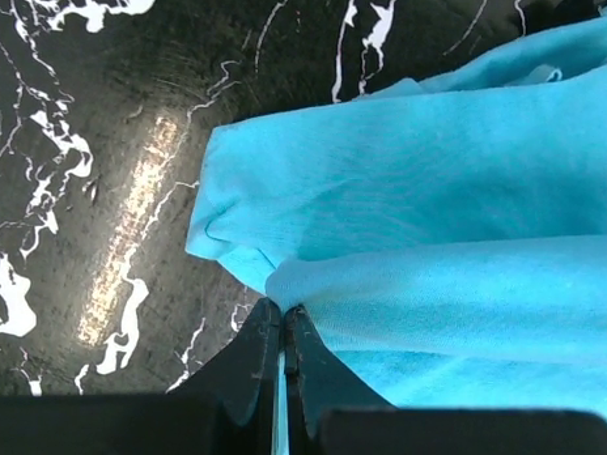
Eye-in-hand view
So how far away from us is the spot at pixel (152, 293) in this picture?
About 224 millimetres from the camera.
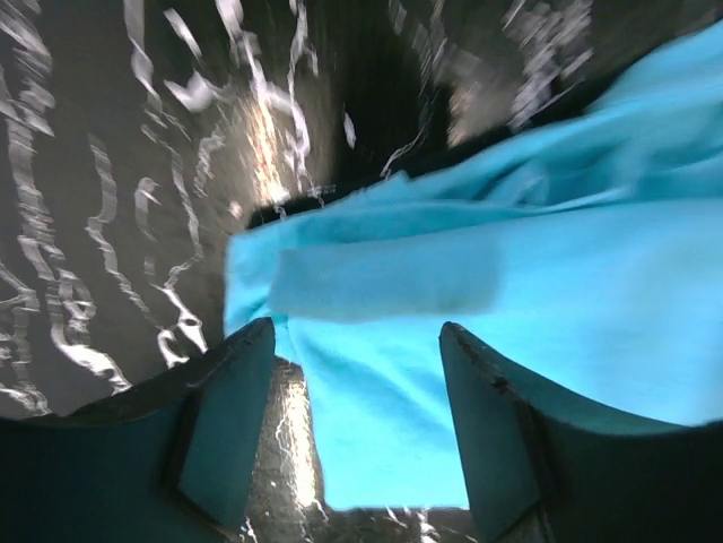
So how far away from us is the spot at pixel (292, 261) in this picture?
About 164 millimetres from the camera.
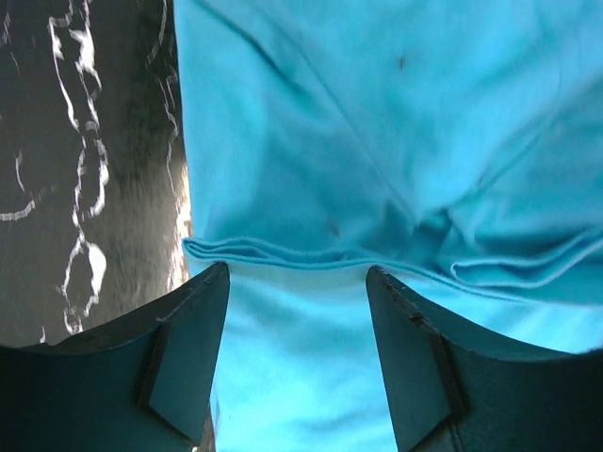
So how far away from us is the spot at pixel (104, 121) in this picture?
About 165 millimetres from the camera.
